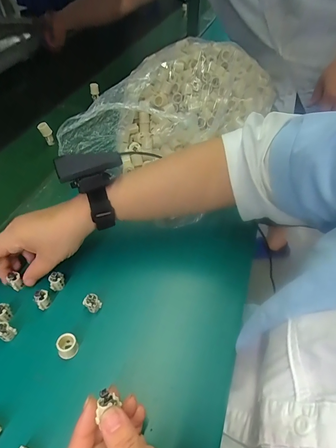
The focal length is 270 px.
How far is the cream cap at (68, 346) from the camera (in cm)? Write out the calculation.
Endpoints: (67, 332), (67, 360)
True span ≈ 2.9 cm
Span in pixels = 360 - 332 = 28 px
Distance = focal length * true span / span in pixels = 270 * 2.9 / 28 = 28.0 cm
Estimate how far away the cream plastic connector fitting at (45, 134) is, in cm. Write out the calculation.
Endpoints: (40, 122), (54, 144)
True span ≈ 5.0 cm
Span in pixels = sqrt((54 - 40)^2 + (144 - 122)^2) = 26 px
Distance = focal length * true span / span in pixels = 270 * 5.0 / 26 = 51.9 cm
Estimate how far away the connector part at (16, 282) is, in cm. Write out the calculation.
Endpoints: (11, 271), (18, 291)
True span ≈ 2.5 cm
Span in pixels = sqrt((18 - 11)^2 + (291 - 271)^2) = 21 px
Distance = focal length * true span / span in pixels = 270 * 2.5 / 21 = 32.1 cm
